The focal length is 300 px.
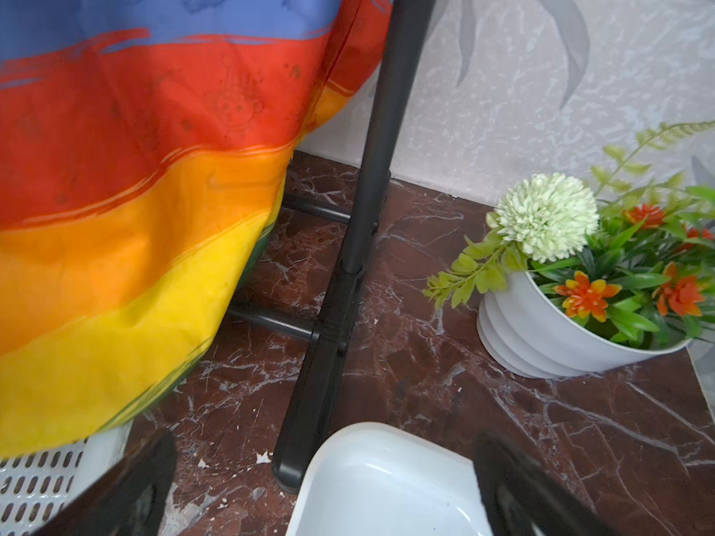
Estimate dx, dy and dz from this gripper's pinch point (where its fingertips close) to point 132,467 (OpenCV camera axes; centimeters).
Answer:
(-4.6, -0.4, -2.5)

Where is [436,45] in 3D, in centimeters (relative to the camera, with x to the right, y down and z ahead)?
(9.5, -25.6, 38.7)

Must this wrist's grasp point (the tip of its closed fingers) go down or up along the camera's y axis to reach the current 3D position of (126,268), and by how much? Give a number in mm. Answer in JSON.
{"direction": "up", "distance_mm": 51}

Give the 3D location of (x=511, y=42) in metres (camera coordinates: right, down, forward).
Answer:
(0.173, -0.242, 0.370)

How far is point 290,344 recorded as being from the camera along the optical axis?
1.012 feet

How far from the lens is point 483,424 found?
301 millimetres

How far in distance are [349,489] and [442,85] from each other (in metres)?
0.444

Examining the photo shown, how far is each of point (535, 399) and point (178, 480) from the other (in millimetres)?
337

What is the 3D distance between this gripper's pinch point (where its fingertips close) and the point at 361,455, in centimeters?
17.1

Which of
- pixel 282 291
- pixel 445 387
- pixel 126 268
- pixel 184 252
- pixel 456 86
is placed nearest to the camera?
pixel 126 268

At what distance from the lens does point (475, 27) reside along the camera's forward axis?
14.43 inches

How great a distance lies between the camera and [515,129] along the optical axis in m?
0.435

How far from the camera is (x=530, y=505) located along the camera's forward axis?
0.075 metres

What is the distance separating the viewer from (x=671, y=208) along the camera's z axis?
0.234 meters

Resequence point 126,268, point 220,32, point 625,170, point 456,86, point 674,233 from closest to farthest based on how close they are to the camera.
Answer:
point 220,32, point 126,268, point 674,233, point 625,170, point 456,86

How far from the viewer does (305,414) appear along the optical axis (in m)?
0.238

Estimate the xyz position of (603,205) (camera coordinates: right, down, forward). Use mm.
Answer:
(190, -45, 261)

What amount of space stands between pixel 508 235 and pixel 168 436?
25.2 centimetres

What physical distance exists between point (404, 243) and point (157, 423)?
0.330 meters

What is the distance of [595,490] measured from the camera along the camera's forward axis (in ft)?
0.943

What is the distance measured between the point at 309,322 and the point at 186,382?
0.420 ft

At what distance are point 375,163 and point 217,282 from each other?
13.9 centimetres

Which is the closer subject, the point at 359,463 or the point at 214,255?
the point at 214,255

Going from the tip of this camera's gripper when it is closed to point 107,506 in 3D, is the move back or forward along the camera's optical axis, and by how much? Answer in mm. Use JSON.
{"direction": "back", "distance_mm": 35}

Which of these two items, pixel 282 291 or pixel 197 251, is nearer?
pixel 197 251

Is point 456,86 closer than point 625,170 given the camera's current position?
No

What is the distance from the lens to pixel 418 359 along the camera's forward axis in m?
0.326
